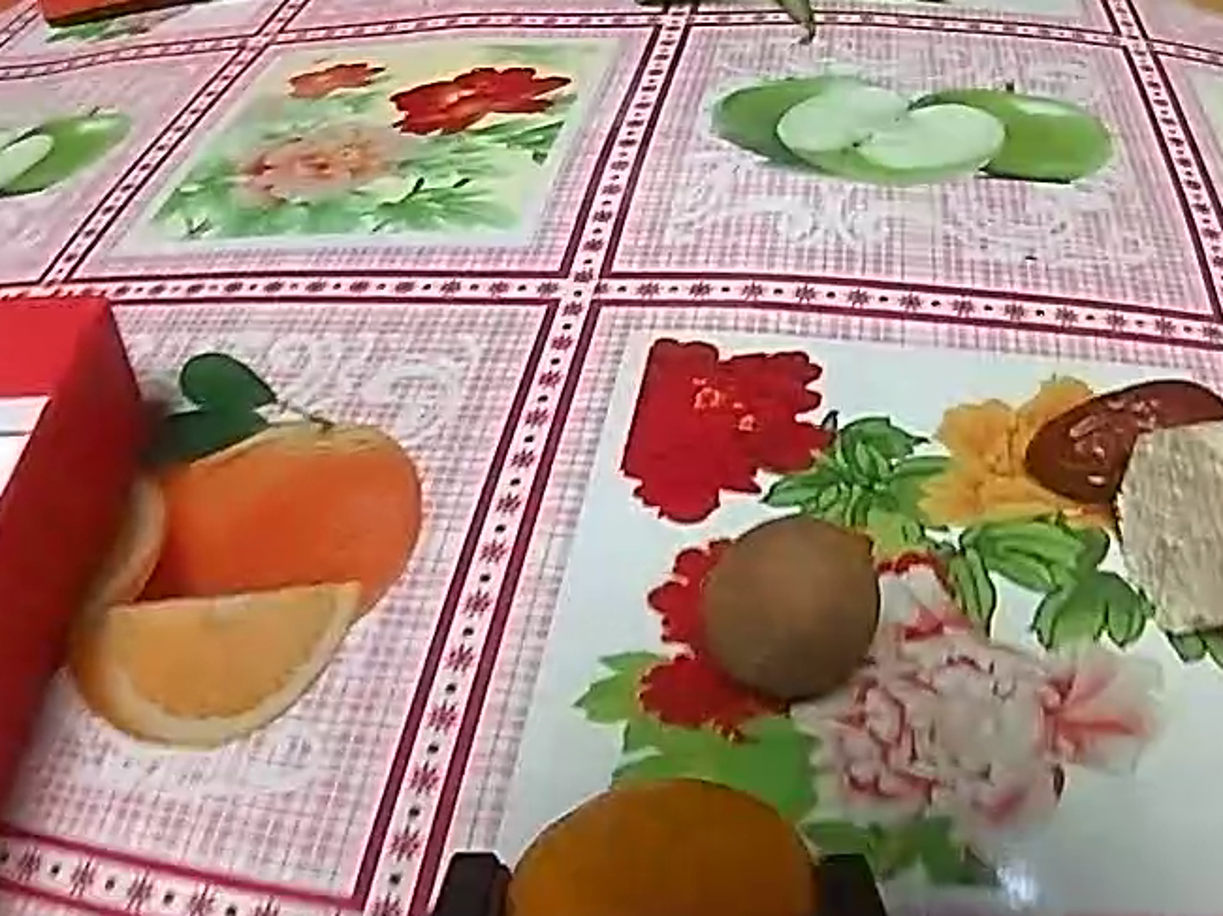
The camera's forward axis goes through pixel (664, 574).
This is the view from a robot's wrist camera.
If the camera's axes are x forward, y left, z up, what are the coordinates of the brown ball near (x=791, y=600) relative to the camera, in cm? [12.9, -1.5, -0.1]
